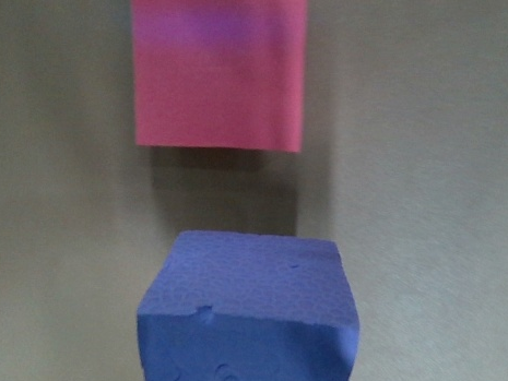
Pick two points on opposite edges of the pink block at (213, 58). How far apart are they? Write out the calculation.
Real span ~ 5.8 cm
Edge pixels: (133, 55), (304, 62)
Apparent span = sqrt((304 - 133)**2 + (62 - 55)**2) = 171 px
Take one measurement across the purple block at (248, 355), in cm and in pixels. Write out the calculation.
Real span ~ 5.7 cm
Edge pixels: (141, 355), (354, 355)
Apparent span = 354 - 141 = 213 px
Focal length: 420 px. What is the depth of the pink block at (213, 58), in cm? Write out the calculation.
Distance from the camera = focal length * real span / apparent span = 420 * 5.8 / 171 = 14.2 cm
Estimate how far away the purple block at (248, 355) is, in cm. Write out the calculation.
Distance from the camera = focal length * real span / apparent span = 420 * 5.7 / 213 = 11.2 cm
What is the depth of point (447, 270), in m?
0.214
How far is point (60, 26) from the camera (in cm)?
20.4
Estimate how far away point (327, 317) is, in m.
0.113
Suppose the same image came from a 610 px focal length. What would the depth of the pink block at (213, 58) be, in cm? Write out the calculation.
Distance from the camera = focal length * real span / apparent span = 610 * 5.8 / 171 = 20.7 cm
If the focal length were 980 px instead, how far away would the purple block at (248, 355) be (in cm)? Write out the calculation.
Distance from the camera = focal length * real span / apparent span = 980 * 5.7 / 213 = 26.2 cm
